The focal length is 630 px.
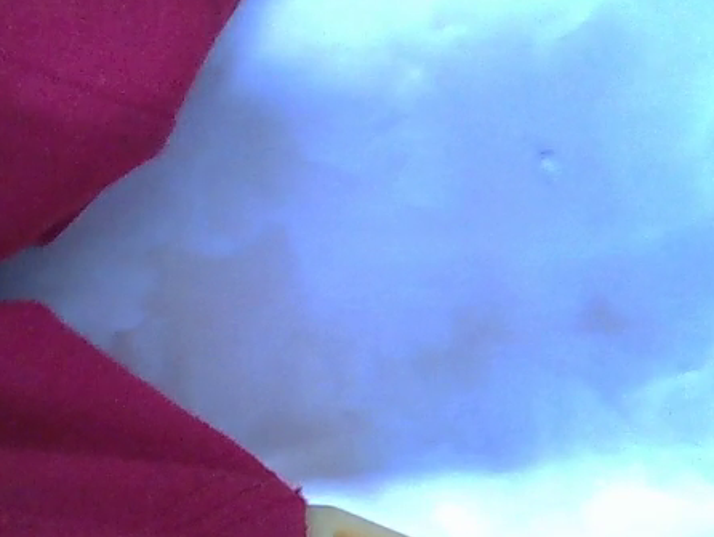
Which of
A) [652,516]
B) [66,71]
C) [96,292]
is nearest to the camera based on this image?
[66,71]

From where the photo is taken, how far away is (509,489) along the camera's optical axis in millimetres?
133

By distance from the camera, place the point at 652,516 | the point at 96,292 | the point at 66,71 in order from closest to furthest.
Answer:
the point at 66,71, the point at 96,292, the point at 652,516

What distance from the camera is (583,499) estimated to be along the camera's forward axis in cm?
13.6

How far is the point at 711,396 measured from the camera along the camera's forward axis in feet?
0.46

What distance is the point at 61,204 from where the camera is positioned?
0.334ft

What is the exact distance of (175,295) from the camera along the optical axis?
0.397 feet

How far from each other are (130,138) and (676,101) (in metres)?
0.11

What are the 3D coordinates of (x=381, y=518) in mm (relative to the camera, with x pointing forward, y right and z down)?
(129, 5, 52)

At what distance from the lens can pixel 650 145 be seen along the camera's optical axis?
135mm

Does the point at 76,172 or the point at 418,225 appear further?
the point at 418,225

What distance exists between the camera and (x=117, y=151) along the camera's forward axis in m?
0.10

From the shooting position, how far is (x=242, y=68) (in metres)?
0.12

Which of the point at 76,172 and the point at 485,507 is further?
the point at 485,507

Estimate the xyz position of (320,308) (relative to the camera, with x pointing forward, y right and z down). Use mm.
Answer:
(126, -7, 8)

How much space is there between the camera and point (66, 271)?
117mm

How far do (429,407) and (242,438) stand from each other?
0.04 metres

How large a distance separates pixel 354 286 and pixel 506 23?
60 mm

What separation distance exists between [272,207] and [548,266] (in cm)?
5.7

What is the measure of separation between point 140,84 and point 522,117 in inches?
2.92

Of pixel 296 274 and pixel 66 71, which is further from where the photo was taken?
pixel 296 274

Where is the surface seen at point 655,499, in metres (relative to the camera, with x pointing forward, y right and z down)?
(0.138, 0.064, 0.050)

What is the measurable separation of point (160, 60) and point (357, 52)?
41mm
